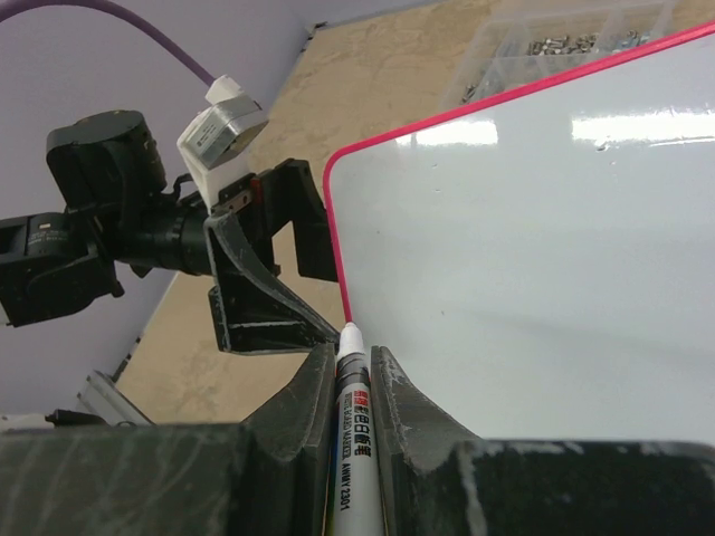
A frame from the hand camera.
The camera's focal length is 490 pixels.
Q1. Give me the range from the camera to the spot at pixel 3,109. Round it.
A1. Approx. 0.64 metres

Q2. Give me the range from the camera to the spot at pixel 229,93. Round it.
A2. Approx. 0.31 metres

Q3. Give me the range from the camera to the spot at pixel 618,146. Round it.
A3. Approx. 0.26 metres

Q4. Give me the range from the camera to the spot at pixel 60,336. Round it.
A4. Approx. 0.74 metres

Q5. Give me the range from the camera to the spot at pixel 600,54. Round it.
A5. Approx. 0.45 metres

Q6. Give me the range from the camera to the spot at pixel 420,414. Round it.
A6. Approx. 0.09 metres

